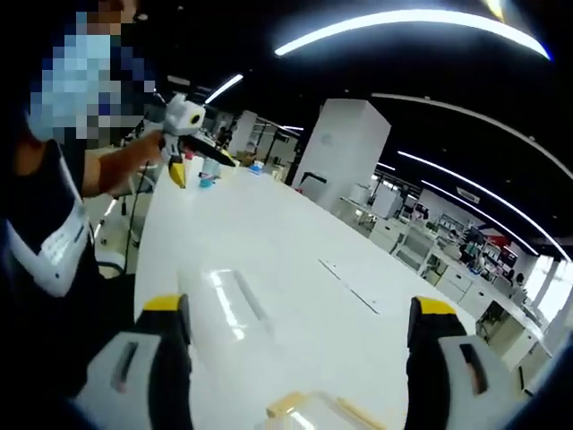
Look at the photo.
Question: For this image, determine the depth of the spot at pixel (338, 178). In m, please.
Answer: 3.136 m.

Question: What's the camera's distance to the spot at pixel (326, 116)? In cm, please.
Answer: 336.2 cm.

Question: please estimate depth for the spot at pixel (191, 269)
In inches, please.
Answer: 14.7 in.

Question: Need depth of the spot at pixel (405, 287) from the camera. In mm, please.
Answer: 687 mm.

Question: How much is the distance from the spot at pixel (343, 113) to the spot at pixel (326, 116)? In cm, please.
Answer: 40.7 cm.

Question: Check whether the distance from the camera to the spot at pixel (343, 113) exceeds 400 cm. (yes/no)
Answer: No.

